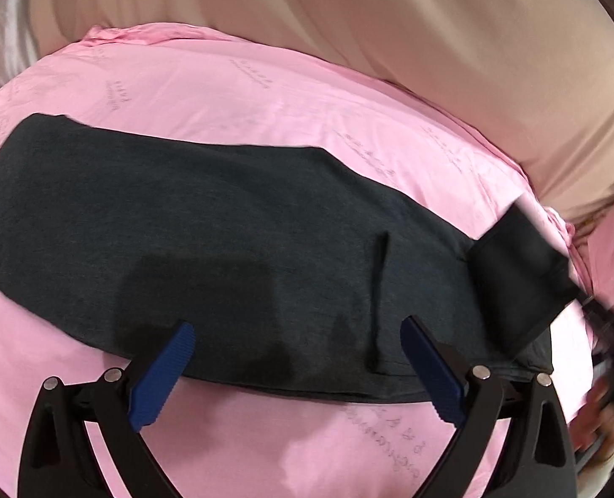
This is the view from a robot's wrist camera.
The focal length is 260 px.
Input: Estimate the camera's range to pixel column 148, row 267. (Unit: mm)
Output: 136 millimetres
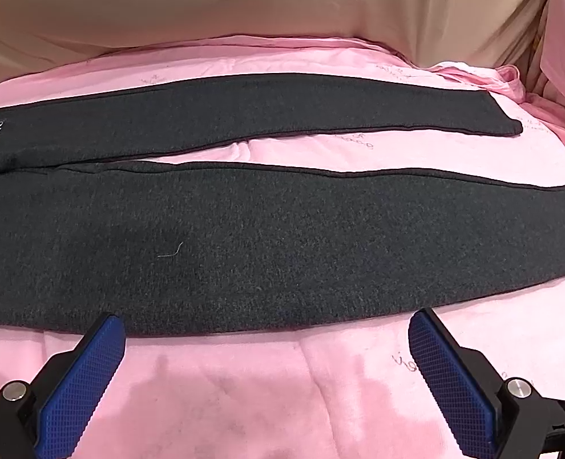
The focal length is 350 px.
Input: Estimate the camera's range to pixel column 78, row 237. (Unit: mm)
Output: 220 millimetres
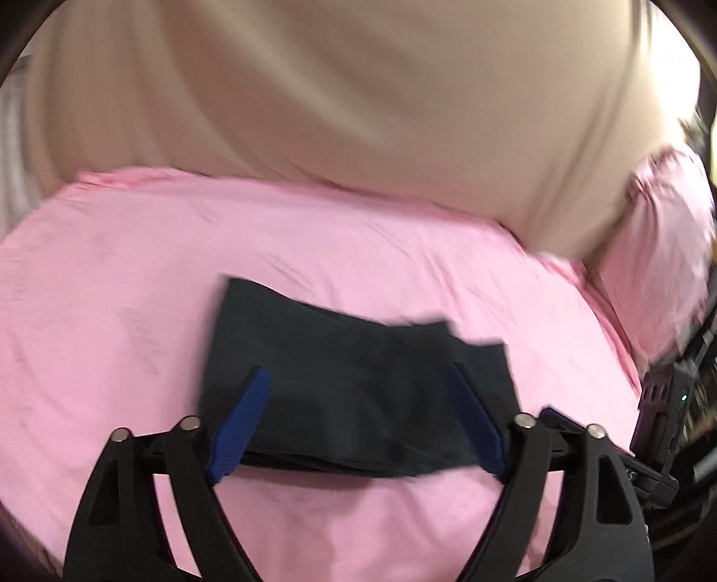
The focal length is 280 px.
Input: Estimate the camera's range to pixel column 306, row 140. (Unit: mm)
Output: 393 millimetres
